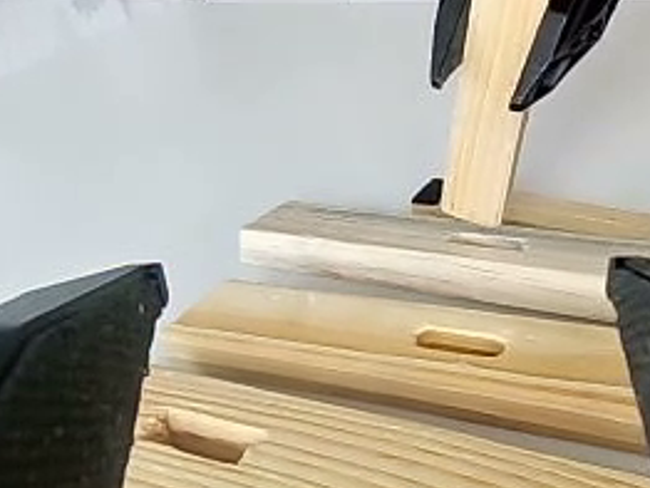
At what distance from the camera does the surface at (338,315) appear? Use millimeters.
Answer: 272 mm
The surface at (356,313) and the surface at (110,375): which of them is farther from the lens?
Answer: The surface at (356,313)
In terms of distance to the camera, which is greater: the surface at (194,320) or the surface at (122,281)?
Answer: The surface at (194,320)
